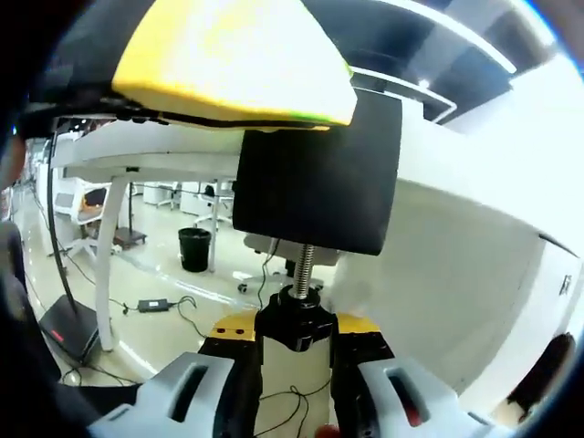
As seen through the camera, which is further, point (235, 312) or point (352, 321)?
point (235, 312)

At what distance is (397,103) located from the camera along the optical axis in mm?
49

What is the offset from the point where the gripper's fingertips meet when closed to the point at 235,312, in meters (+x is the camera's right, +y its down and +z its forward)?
(-0.367, 0.460, 0.812)

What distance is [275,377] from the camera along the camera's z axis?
567 millimetres

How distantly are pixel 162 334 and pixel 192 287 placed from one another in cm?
46.7

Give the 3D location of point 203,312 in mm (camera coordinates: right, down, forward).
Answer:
(-519, 501, 861)

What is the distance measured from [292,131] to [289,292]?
0.232 ft

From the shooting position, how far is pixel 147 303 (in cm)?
71.9

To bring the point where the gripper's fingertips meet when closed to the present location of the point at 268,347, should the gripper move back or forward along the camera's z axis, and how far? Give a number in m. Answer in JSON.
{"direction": "forward", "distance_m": 0.606}

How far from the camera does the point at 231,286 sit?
1.20 meters

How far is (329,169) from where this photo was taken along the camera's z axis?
5.5 centimetres

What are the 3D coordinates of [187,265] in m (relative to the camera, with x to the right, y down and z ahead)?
(-0.847, 0.342, 1.247)

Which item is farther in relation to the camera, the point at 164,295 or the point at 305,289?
the point at 164,295

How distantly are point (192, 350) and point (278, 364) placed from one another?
1.231 ft

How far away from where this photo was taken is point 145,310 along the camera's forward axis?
67.7 centimetres

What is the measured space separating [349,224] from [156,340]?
0.97 m

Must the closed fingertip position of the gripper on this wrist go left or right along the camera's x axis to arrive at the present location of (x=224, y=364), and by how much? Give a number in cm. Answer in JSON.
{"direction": "left", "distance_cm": 3.9}

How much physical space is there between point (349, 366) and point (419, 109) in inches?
147.82

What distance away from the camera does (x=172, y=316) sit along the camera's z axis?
0.74 metres

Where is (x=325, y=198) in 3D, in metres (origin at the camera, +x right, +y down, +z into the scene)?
(0.007, -0.006, 0.056)

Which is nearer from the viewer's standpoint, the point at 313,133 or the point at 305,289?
the point at 313,133

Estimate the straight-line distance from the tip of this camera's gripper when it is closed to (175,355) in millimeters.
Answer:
823

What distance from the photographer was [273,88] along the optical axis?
1.68 inches

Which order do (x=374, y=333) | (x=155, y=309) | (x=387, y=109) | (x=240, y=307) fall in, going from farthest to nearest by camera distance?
1. (x=240, y=307)
2. (x=155, y=309)
3. (x=374, y=333)
4. (x=387, y=109)

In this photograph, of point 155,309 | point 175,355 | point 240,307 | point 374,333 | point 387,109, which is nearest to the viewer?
point 387,109

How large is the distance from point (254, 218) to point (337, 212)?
2.5cm

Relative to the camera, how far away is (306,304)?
86 millimetres
